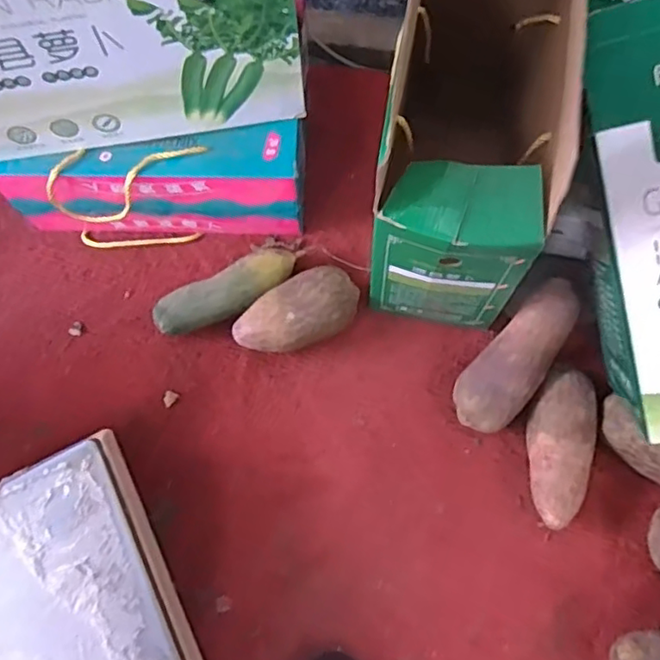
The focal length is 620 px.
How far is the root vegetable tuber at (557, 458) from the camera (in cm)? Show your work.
Endpoints: (561, 369), (561, 529)
Actual span ≈ 16.8 cm
Span in pixels = 529 − 369 = 160 px
Distance from the camera = focal length × actual span / span in pixels = 620 × 16.8 / 160 = 65.1 cm
